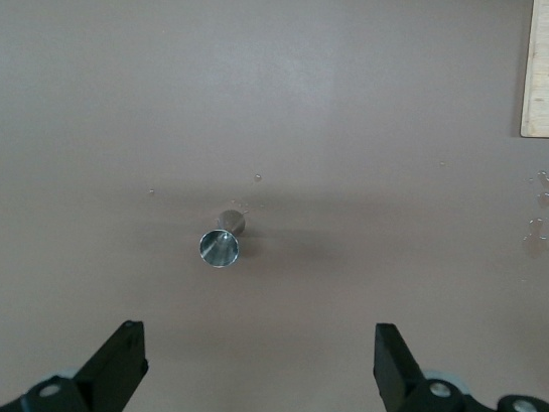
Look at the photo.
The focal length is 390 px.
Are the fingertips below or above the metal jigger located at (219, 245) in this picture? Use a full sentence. In the picture, the fingertips are below the metal jigger located at (219, 245).
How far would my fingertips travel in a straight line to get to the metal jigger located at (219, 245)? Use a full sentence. Distance from the claw tips to the metal jigger located at (219, 245) is estimated at 32.0 centimetres.
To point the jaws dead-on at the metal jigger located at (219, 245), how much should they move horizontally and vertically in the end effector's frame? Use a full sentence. The alignment correction needed for the metal jigger located at (219, 245) in the tool frame is 7.2 centimetres to the left and 4.2 centimetres down.
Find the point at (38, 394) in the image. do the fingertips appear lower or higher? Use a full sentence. In the image, the fingertips appear higher than the point at (38, 394).
